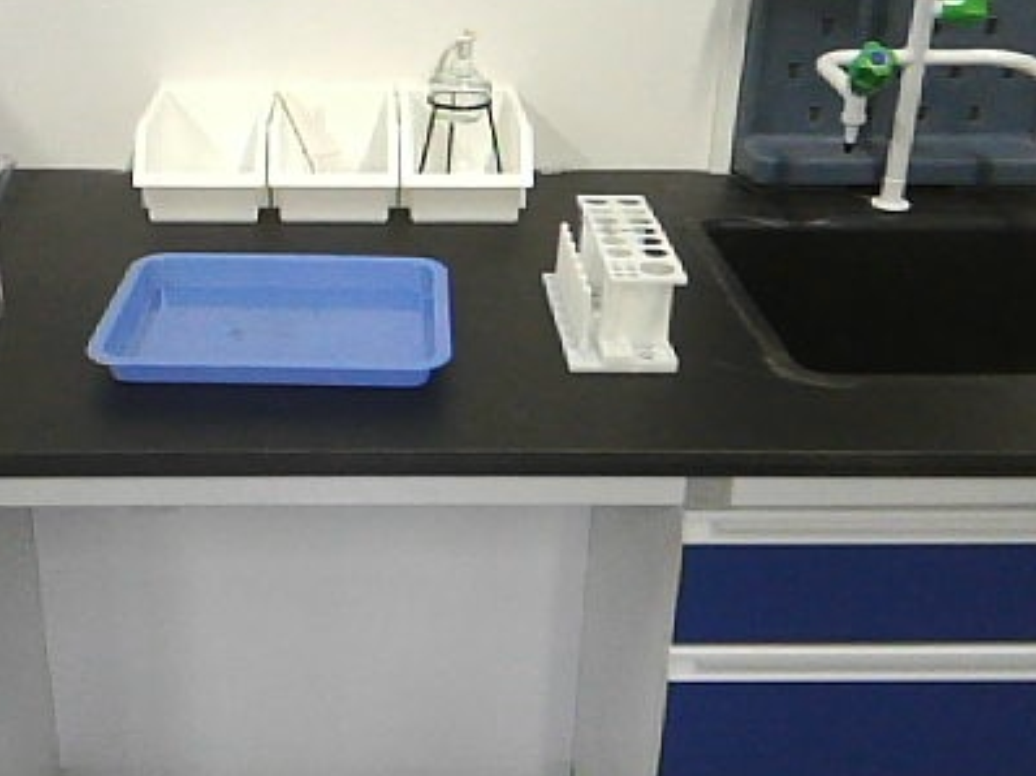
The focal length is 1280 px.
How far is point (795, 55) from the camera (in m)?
1.634
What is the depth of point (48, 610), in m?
1.561
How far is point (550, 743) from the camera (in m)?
1.681
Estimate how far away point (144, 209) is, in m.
1.526
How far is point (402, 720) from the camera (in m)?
1.650
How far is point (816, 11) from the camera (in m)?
1.630
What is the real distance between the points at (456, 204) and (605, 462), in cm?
53.4
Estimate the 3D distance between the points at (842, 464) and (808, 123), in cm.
74.4
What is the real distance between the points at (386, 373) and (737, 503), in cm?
32.6
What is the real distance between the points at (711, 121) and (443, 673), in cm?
79.4
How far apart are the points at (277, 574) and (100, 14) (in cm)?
74.6
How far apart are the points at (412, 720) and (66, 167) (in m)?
0.858
